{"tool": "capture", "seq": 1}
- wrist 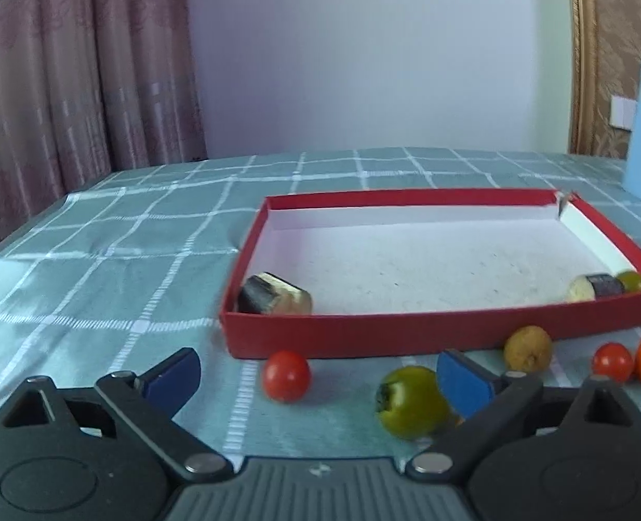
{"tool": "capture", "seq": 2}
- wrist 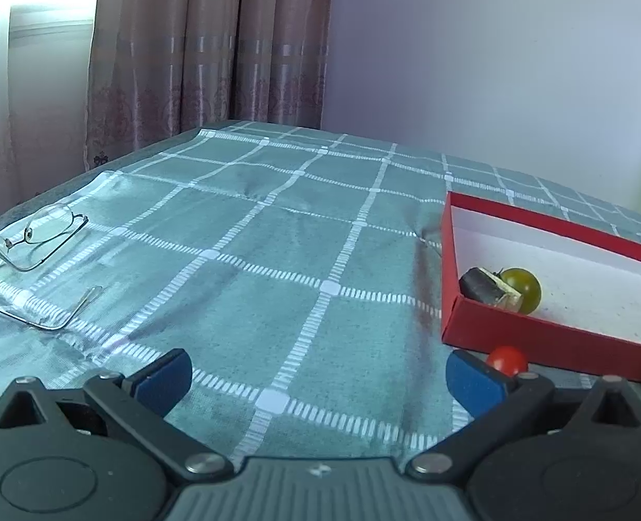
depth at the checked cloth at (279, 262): 10.8in
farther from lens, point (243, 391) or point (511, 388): point (243, 391)
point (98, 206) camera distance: 12.7in
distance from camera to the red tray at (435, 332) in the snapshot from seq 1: 8.0in
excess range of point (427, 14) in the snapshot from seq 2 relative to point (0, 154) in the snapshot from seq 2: 17.9in
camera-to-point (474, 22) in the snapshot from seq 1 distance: 35.7in
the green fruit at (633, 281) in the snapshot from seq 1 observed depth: 8.1in
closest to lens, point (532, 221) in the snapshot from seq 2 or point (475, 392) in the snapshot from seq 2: point (475, 392) in the snapshot from seq 2
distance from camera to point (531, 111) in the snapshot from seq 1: 38.4in
